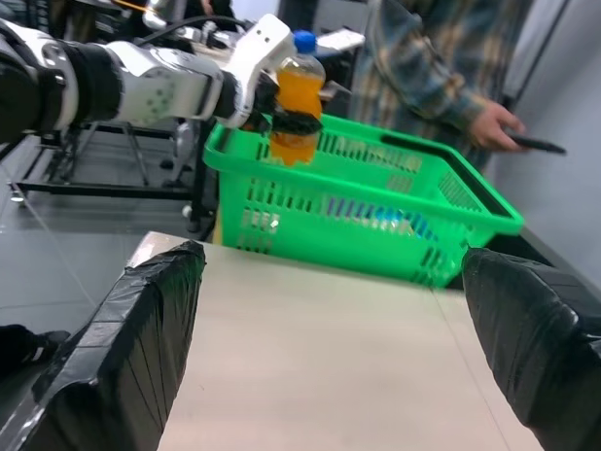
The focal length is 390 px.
### Where in the image can you see the plaid shirt?
424,63

### Guess how far the orange drink bottle is from the lens. Use cm.
~45.6 centimeters

